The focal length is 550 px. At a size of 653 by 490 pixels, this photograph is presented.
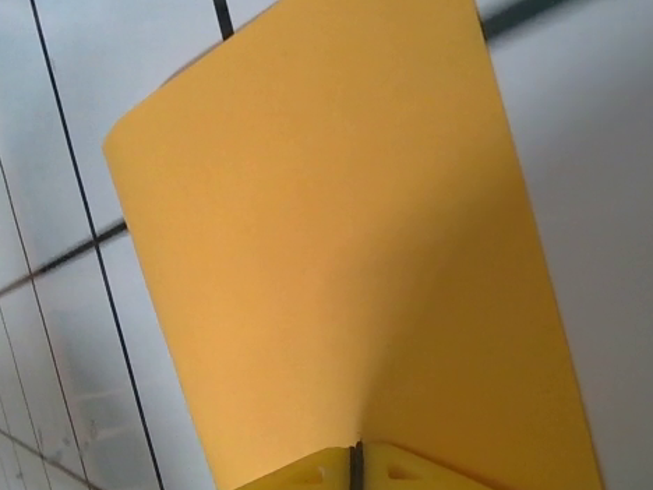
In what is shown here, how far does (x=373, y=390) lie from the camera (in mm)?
88

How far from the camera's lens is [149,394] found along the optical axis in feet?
0.55

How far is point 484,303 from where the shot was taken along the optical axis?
0.227ft

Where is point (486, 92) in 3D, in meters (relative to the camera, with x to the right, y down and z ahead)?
(0.019, -0.018, 0.064)

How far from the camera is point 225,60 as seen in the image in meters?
0.10

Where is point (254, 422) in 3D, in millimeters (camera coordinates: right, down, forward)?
(-16, 39, 121)

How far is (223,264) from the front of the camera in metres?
0.12

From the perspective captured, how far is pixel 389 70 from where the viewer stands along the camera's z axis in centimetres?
7.4

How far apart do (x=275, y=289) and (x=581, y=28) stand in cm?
6.8

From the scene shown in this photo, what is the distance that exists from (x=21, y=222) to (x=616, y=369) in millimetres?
254

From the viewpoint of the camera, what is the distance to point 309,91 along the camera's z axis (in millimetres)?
87

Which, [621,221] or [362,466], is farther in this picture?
[362,466]

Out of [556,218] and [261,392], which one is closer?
[556,218]

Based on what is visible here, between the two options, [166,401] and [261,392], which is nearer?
[261,392]

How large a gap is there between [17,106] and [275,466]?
0.583 feet

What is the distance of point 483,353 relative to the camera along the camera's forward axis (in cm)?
7.1

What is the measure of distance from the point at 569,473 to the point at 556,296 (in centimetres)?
2.2

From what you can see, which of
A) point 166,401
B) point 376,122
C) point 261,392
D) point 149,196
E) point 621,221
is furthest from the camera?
point 166,401

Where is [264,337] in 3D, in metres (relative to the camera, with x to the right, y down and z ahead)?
(-0.012, 0.019, 0.111)

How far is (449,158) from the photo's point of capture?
0.228 ft

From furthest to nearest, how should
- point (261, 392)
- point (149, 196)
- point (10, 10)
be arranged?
point (10, 10) > point (149, 196) > point (261, 392)

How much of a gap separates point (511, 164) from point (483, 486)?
0.142ft

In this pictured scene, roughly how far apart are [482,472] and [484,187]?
39 millimetres
